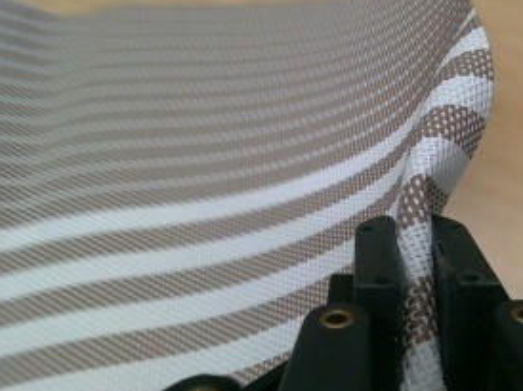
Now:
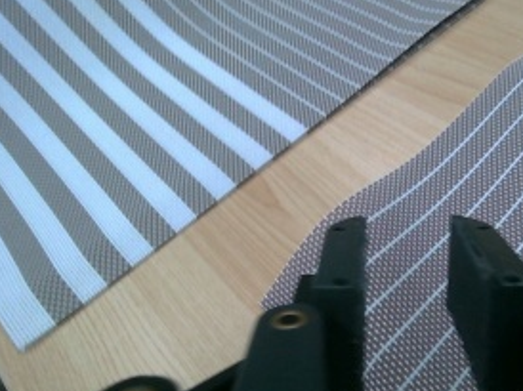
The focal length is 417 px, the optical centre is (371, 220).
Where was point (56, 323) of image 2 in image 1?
out of view
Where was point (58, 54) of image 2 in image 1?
out of view
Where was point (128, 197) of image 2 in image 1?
out of view
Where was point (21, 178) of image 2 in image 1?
out of view
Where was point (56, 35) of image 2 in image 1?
out of view
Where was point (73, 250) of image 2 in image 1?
out of view
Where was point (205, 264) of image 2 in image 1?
out of view
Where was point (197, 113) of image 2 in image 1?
out of view
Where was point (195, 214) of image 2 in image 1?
out of view
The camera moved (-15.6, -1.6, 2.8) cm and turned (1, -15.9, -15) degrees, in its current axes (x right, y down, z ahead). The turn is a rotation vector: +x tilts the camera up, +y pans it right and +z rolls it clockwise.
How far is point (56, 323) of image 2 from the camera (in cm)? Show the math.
In image 1: out of view, so can't triangulate
Estimated depth ≈ 16.5 cm
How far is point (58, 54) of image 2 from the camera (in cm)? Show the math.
In image 1: out of view, so can't triangulate
Estimated depth ≈ 24.4 cm
